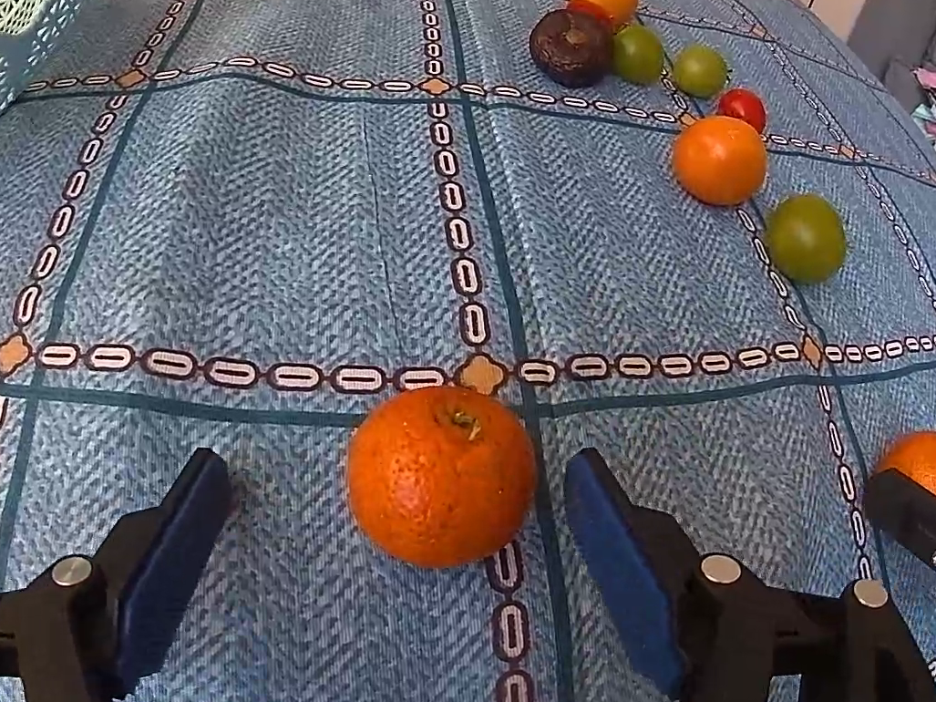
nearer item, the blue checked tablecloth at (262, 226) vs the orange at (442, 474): the orange
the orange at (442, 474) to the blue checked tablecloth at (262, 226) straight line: 98 mm
